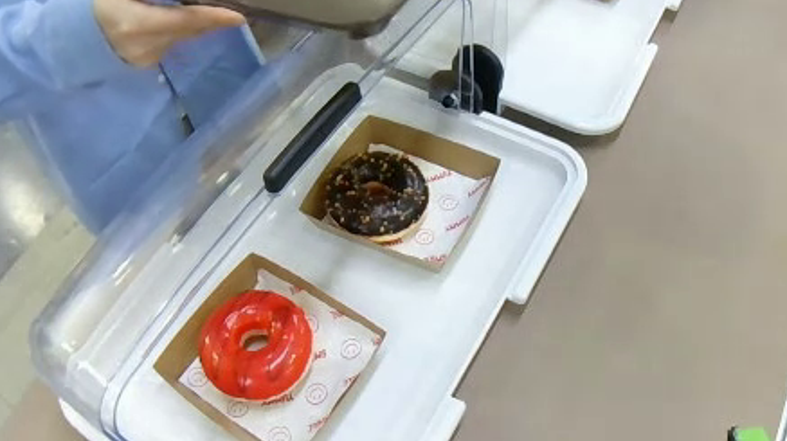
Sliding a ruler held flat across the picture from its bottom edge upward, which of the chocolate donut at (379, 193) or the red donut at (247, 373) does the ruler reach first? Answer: The red donut
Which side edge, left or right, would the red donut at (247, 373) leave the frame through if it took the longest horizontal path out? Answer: Right
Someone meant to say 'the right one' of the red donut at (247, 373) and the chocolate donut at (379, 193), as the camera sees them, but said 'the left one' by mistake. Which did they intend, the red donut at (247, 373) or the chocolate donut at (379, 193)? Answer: The chocolate donut
